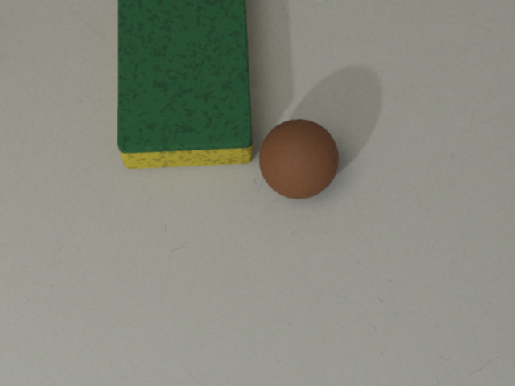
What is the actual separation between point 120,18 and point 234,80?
6.9cm

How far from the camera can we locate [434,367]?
48.8 cm

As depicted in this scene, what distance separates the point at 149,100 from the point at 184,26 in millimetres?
45

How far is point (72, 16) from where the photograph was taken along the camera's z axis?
1.826 feet

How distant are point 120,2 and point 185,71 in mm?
53

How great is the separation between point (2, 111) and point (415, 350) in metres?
0.246

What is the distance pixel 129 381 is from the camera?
485 millimetres

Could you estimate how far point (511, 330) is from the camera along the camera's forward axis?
49.4 centimetres

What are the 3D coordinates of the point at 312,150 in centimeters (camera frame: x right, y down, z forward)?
(2.6, -2.0, 48.6)

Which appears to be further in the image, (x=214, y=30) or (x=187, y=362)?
(x=214, y=30)

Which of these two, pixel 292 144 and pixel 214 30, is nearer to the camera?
pixel 292 144

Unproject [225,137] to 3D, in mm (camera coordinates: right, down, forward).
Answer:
(-16, -27, 501)

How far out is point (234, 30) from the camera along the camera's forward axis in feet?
1.712

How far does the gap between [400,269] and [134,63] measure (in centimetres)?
16.9

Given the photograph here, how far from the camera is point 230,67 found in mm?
514

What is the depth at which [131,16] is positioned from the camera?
0.525m

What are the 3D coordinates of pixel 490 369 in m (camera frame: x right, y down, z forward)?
(0.112, 0.085, 0.487)

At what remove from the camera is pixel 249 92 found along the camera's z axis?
1.672 ft

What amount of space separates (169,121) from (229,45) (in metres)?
0.052

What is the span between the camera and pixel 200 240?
0.511 m
